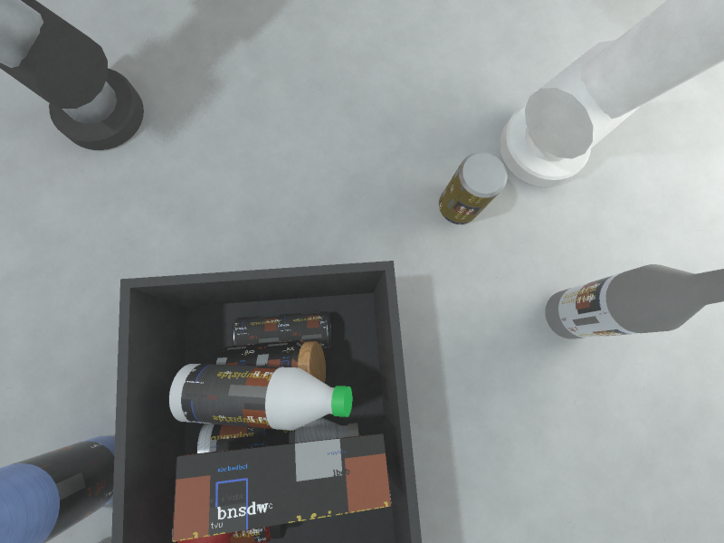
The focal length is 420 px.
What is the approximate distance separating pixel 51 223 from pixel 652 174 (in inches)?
38.25

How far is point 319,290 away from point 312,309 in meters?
0.07

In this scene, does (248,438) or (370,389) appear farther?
(370,389)

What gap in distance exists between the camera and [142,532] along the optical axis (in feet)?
1.45

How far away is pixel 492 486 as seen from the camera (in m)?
0.59

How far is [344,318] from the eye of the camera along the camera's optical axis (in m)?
0.62

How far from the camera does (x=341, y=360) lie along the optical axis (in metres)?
0.61

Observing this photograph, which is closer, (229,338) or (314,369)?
(314,369)

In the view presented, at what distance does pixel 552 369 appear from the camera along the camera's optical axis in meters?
0.63

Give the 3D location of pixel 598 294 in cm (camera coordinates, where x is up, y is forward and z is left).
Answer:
(-2.9, 51.7, -29.4)

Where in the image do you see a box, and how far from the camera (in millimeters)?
(278,484), 393 millimeters

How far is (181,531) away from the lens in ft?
1.18

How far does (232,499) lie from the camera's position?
37.9 centimetres

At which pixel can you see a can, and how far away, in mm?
[472, 187], 550 mm

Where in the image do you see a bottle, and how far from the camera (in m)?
[254,396], 0.419 m

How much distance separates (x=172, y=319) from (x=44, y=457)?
196 millimetres

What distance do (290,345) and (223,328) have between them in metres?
0.16

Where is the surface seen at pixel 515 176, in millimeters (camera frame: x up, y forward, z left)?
(159, 692, -255)

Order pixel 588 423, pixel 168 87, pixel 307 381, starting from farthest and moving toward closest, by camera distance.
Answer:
1. pixel 168 87
2. pixel 588 423
3. pixel 307 381

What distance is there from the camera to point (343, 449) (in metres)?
0.42
